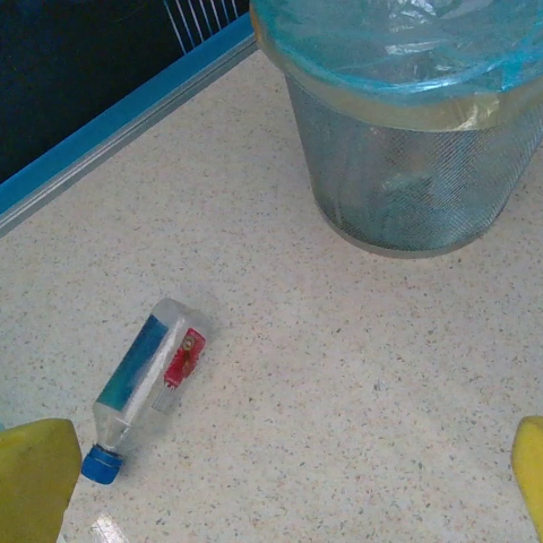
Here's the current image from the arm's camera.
**Question:** Suppose the bottle at (162, 356) gets nudged to the right in the picture; would it end up more centred?
a) no
b) yes
**Answer:** b)

**Question:** On which side of the bottle at (162, 356), right or left as the camera sees it, should a brace go so it doesn't tip when the gripper pulls it sideways?
a) right
b) left
**Answer:** a)

